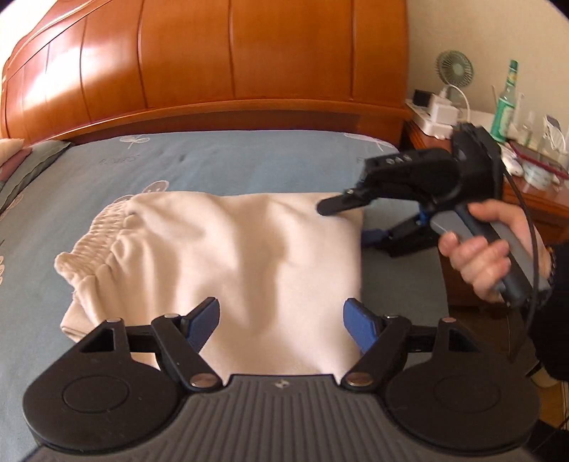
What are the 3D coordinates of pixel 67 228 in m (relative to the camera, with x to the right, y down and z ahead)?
(-0.372, -0.020, 0.350)

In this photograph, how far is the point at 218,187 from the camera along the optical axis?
39.0 centimetres

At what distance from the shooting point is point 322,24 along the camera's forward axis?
38.7cm

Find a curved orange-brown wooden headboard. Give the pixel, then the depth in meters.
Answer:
[249,64], 0.466 meters

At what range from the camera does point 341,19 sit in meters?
0.371

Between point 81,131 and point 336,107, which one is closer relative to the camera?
point 336,107

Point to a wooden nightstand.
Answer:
(533, 199)

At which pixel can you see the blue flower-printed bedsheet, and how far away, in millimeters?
[231,164], 439 millimeters

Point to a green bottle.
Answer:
(505,103)

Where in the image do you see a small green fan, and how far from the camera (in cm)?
[455, 68], 43.0 cm

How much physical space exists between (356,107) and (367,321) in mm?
478

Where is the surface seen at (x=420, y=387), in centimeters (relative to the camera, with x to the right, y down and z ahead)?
(3.5, 3.7, 5.3)

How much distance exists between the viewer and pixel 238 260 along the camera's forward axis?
8.99 inches

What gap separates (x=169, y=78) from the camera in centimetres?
50.8

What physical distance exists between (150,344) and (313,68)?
1.768ft

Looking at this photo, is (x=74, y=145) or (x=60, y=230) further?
(x=74, y=145)

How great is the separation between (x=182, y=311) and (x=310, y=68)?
1.616ft

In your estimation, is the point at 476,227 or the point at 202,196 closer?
the point at 476,227

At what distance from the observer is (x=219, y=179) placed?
40.5cm

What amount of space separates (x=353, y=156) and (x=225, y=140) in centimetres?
25.7

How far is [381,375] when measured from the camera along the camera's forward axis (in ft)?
0.201

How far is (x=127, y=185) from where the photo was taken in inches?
16.69

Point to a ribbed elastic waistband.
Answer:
(102,237)
